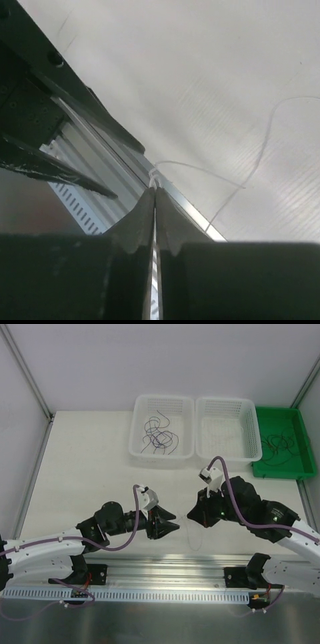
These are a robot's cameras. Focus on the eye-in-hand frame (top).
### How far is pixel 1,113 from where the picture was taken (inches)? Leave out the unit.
6.2

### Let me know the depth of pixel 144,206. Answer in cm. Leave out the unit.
10.9

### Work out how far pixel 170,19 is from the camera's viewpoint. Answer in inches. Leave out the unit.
15.3

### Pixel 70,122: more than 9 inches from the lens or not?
yes

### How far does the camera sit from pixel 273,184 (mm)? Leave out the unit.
322

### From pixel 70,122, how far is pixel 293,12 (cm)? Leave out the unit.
37.0

